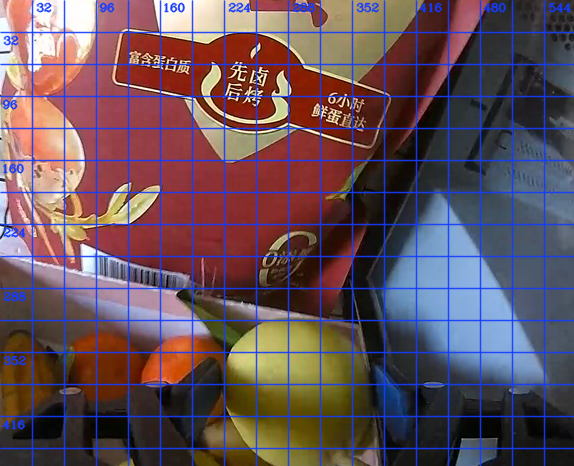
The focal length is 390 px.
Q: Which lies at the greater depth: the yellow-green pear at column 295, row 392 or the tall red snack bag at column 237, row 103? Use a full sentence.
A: Between the yellow-green pear at column 295, row 392 and the tall red snack bag at column 237, row 103, the more distant from the lens is the tall red snack bag.
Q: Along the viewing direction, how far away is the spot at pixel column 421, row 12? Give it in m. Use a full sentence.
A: Relative to the camera, the spot at pixel column 421, row 12 sits at a depth of 0.137 meters.
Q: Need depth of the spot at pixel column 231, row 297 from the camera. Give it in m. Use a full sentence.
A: The spot at pixel column 231, row 297 appears at a camera distance of 0.207 meters.
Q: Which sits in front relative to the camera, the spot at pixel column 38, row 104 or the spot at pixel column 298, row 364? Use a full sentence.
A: Depth-wise, of the spot at pixel column 38, row 104 and the spot at pixel column 298, row 364, the nearer is the spot at pixel column 298, row 364.
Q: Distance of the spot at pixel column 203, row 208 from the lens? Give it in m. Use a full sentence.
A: The distance from the camera to the spot at pixel column 203, row 208 comes out to 0.179 meters.
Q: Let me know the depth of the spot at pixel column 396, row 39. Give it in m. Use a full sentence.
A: The estimated depth of the spot at pixel column 396, row 39 from the camera is 0.141 meters.
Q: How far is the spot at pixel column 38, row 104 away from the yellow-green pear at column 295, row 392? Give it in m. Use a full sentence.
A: The segment joining the spot at pixel column 38, row 104 and the yellow-green pear at column 295, row 392 has a length of 0.186 meters.
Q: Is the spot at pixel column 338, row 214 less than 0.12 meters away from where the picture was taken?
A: No.
